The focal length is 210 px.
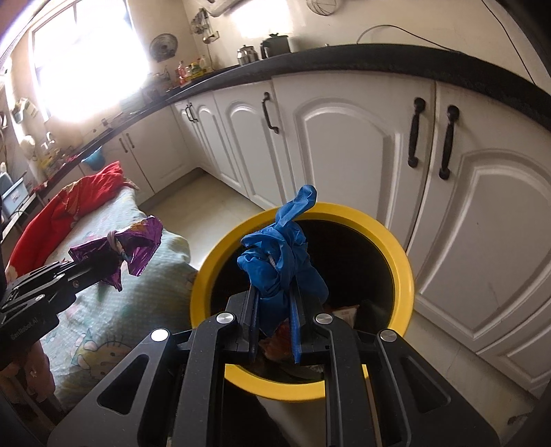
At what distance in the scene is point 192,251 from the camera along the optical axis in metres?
1.099

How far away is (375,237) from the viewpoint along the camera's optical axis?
25.6 cm

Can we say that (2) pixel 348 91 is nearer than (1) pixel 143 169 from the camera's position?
Yes

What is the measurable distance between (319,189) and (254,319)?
1.776 ft

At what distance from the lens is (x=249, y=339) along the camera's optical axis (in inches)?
2.76

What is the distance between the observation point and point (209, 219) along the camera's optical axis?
1.247 m

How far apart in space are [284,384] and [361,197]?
42.7cm

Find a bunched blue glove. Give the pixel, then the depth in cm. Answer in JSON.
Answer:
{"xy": [281, 265], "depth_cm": 9.9}

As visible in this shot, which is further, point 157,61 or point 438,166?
point 157,61

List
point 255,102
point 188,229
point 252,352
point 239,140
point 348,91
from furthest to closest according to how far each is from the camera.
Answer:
point 188,229
point 239,140
point 255,102
point 348,91
point 252,352

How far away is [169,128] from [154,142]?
159 millimetres

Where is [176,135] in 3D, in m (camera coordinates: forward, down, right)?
(1.402, -0.694, -0.747)

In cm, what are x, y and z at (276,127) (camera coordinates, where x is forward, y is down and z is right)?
(55.2, -27.8, 0.6)

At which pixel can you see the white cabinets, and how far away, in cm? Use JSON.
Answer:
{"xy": [344, 144], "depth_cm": 41.4}

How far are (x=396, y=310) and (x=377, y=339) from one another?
15.4 cm

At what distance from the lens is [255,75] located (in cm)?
46.1

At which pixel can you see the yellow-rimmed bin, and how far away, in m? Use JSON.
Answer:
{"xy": [406, 285], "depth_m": 0.189}

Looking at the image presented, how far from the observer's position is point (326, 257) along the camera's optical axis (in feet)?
1.165

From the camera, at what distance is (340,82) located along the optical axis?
0.317 meters

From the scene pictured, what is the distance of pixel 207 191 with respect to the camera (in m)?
1.477
